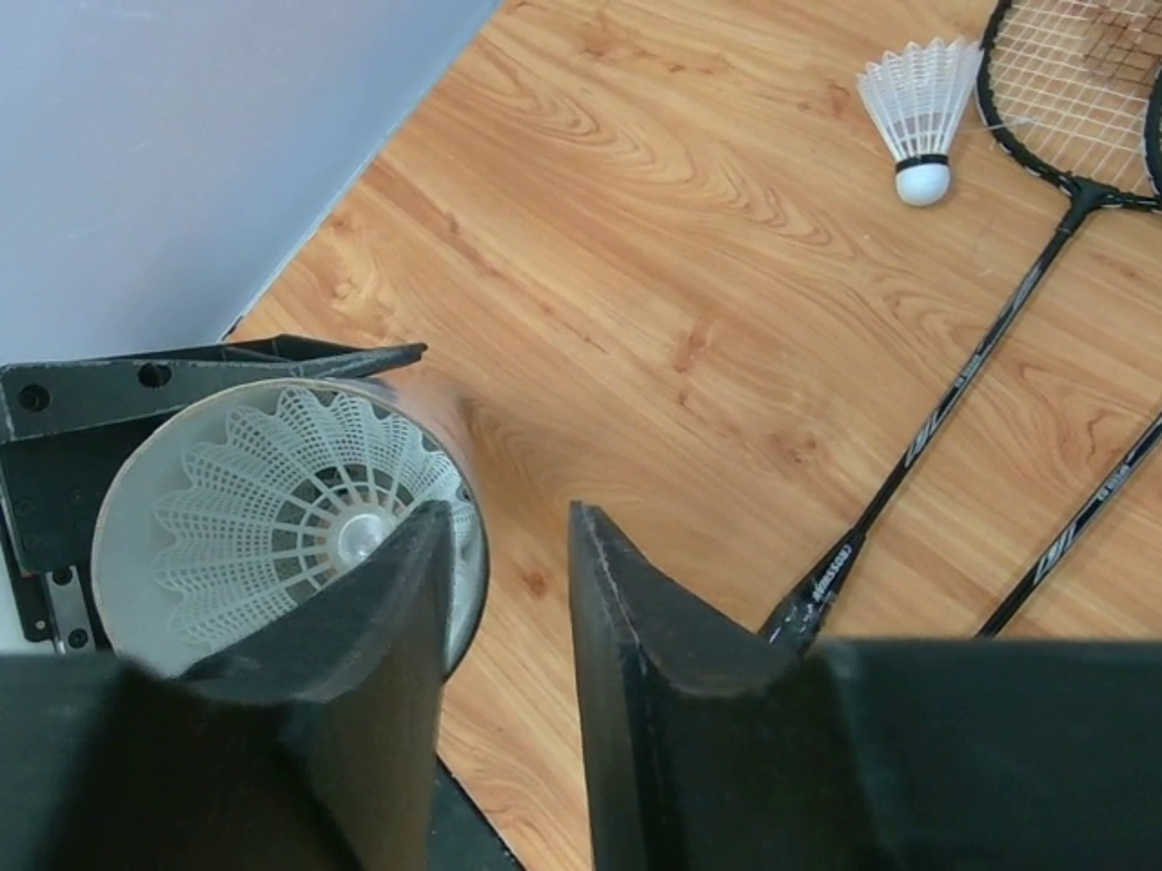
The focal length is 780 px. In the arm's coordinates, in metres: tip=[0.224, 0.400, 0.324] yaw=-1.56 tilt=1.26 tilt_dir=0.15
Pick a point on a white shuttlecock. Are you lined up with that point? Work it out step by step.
White shuttlecock: pixel (917, 82)
Going straight down, the gripper lands at: (741, 649)
Error right in the picture ≈ 0.131 m
Error up in the picture ≈ 0.284 m
Picture right, in the arm's axes = (cos(yaw), sin(yaw)) = (cos(-1.56), sin(-1.56)) = (0.011, -1.000)
Picture up, in the arm's axes = (-sin(yaw), cos(yaw)) = (1.000, 0.011)
Move = error right · picture right + error up · picture up = 0.131 · (0.011, -1.000) + 0.284 · (1.000, 0.011) = (0.285, -0.128) m
Target = tip + move = (0.224, 0.400) + (0.285, -0.128) = (0.509, 0.272) m
Distance to move = √(0.285² + (-0.128)²) = 0.312 m
Lined up (within 0.02 m)? 0.312 ≥ 0.02, so no
